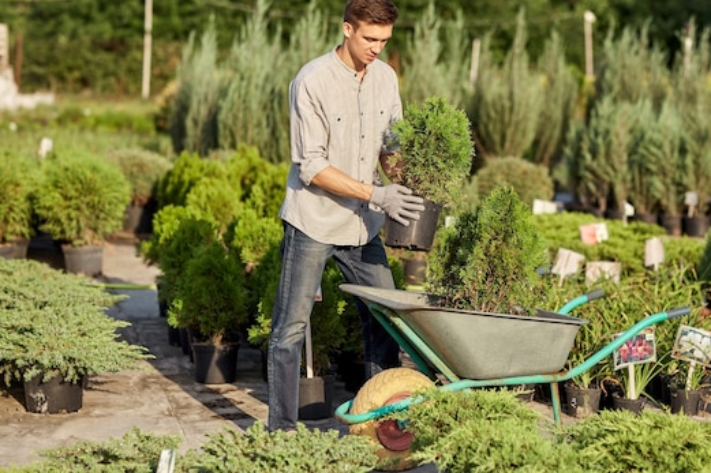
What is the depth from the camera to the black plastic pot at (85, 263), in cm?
933.6
